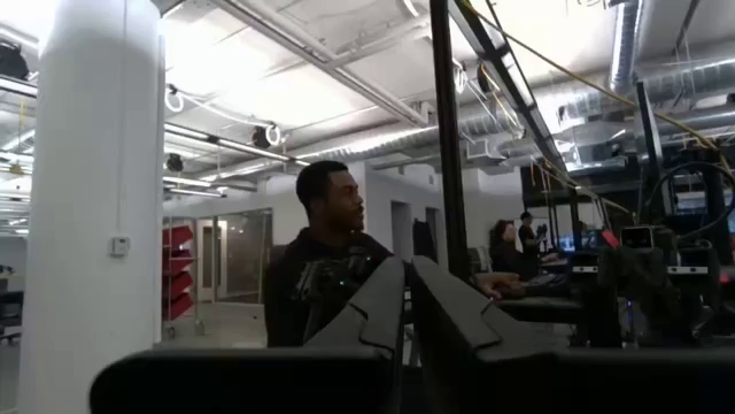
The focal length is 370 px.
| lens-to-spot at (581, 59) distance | 8.4 feet. |
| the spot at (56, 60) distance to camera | 3.7 feet. |
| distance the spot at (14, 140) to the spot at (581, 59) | 14.5 feet. |
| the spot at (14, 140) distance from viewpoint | 9.9 feet. |
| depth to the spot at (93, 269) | 3.6 feet. |
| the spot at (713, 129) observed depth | 8.4 feet. |
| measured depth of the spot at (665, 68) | 8.1 feet. |
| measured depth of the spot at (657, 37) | 7.8 feet. |
